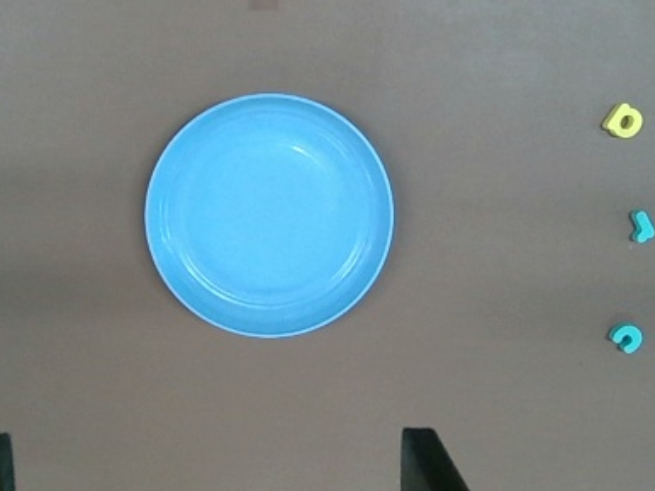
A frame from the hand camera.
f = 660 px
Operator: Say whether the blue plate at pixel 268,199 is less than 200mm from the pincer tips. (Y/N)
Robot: N.
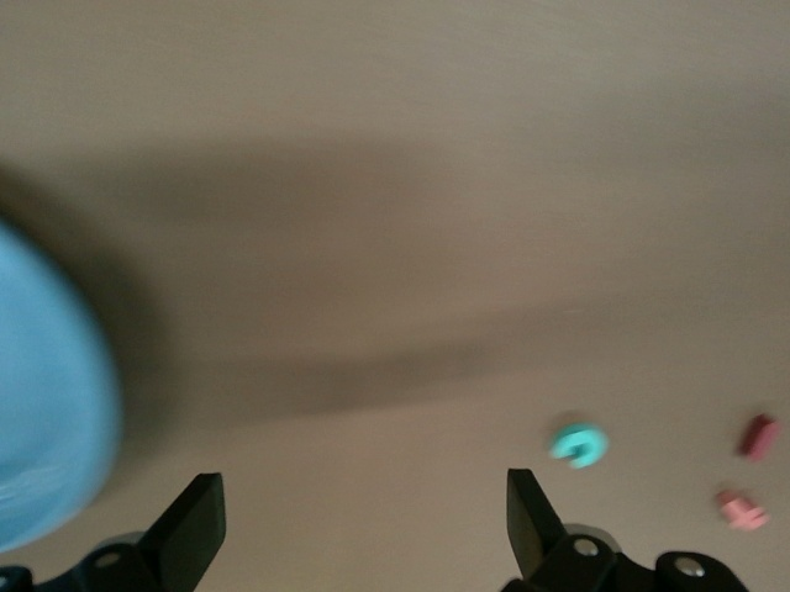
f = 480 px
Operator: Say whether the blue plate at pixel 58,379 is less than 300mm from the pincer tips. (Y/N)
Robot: Y.
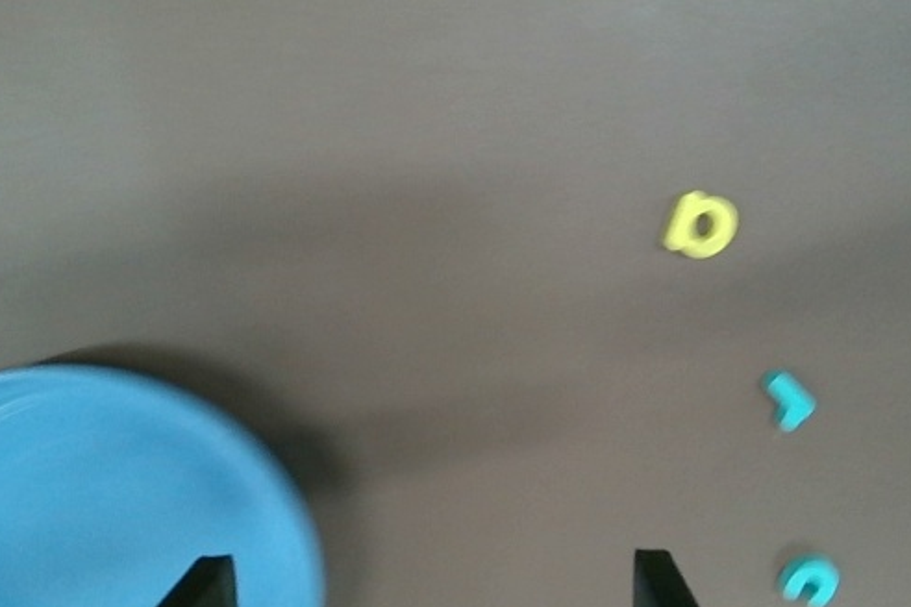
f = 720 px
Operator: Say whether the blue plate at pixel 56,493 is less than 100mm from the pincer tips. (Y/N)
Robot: N.
